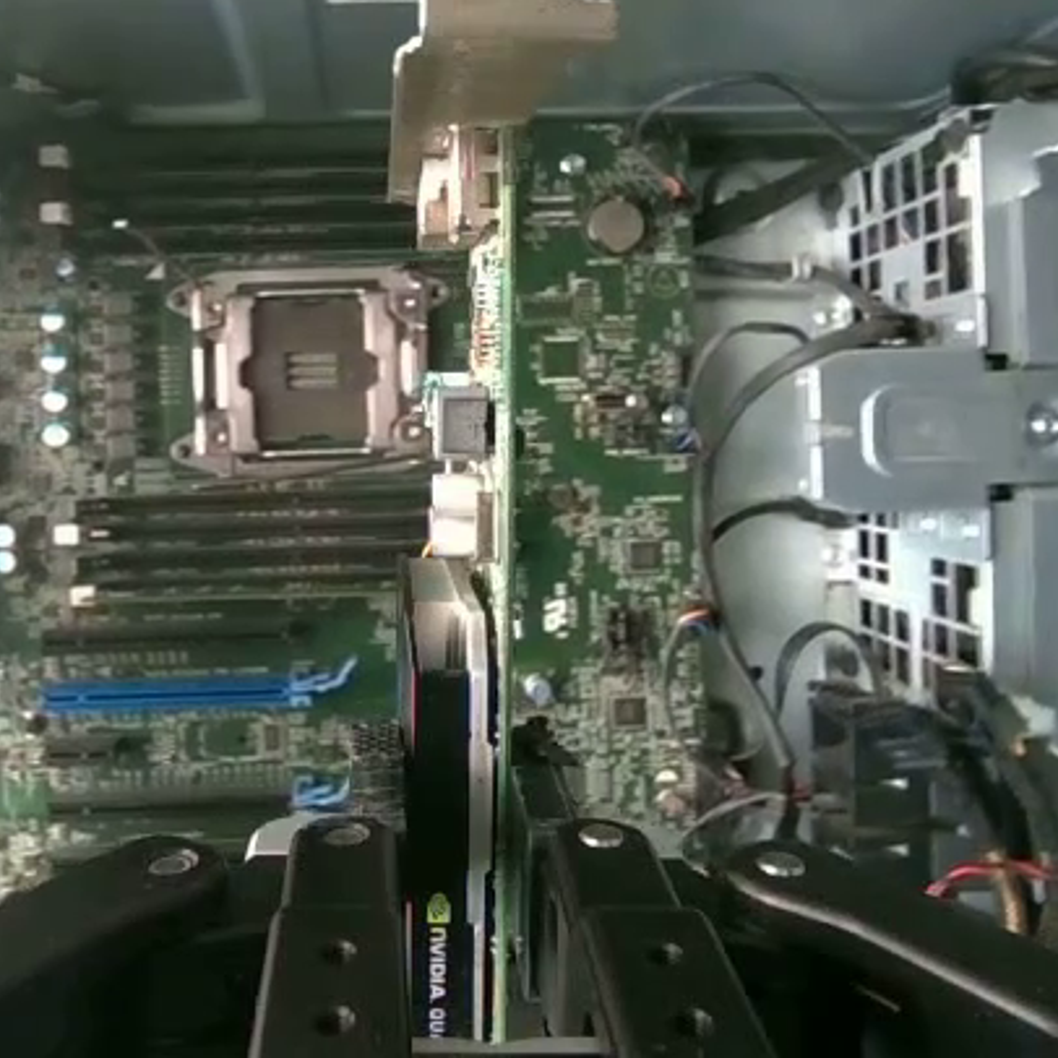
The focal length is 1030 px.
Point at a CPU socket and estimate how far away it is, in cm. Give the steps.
Position in the image: (311, 355)
Edge pixels: (195, 373), (424, 369)
Size in the image = √((424 − 195)² + (373 − 369)²) = 229 px
Actual size ≈ 8.3 cm
Distance from the camera = focal length × actual size / size in the image = 1030 × 8.3 / 229 = 37.3 cm
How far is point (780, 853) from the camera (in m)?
0.102
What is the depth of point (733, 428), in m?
0.387
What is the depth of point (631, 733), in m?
0.383
